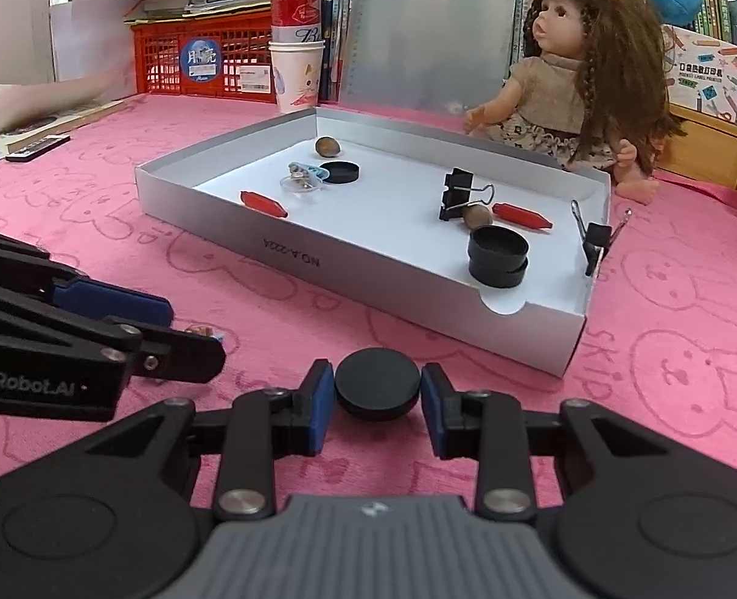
Operator: In this picture, how far from the camera is point <128, 9>, in meters?
Robot: 0.629
Operator: If I'm looking through this camera, how far away is point <143, 328>, in meters?
Robot: 0.141
Operator: Depth estimate for point <63, 411>, please. Use meters.
Robot: 0.095
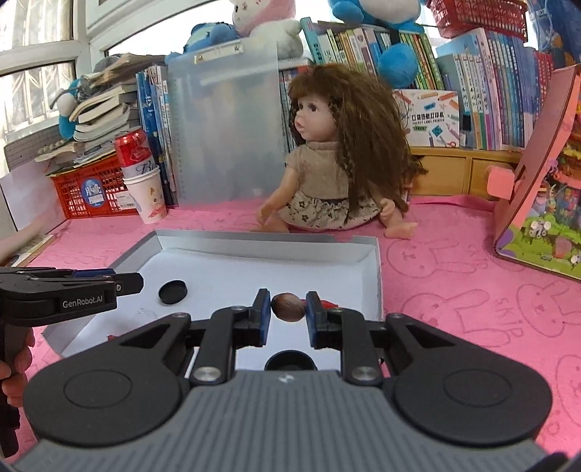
Operator: In this picture, how far from the camera is point <239, 184>, in meters?
Robot: 0.474
Operator: If I'm looking through this camera, how far away is point <364, 177>, in meters?
Robot: 0.324
Operator: Depth estimate for point <169, 127>, please. Use meters.
Robot: 0.465
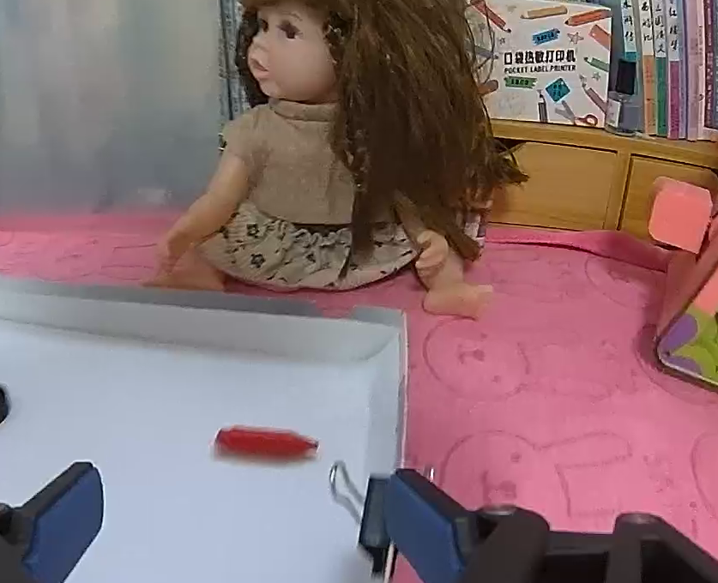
Operator: In this picture, how far from the camera is point <386, 423>, in meters?
Robot: 0.284
Operator: If I'm looking through this camera, how far away is point <467, 65>, in meters?
Robot: 0.357
Operator: Depth estimate for point <46, 467>, please. Use meters.
Robot: 0.259
